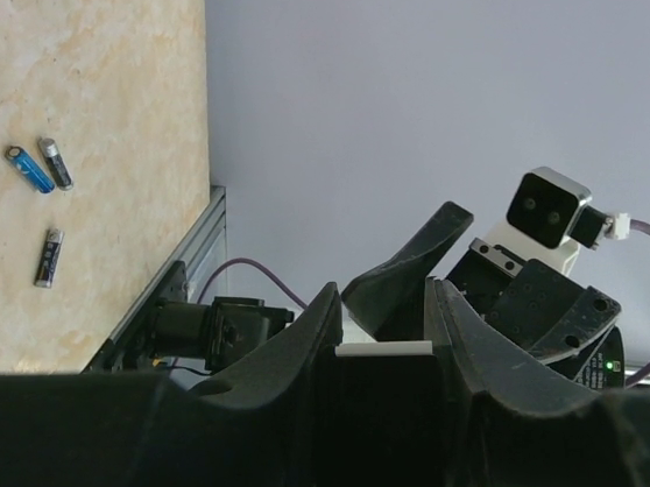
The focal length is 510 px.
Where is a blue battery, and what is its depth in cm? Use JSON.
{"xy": [16, 155], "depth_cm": 31.5}
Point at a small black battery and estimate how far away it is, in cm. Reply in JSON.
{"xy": [47, 146], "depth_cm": 34.5}
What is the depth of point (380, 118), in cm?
78.4
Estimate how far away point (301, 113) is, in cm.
77.9
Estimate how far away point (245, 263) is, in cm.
89.5
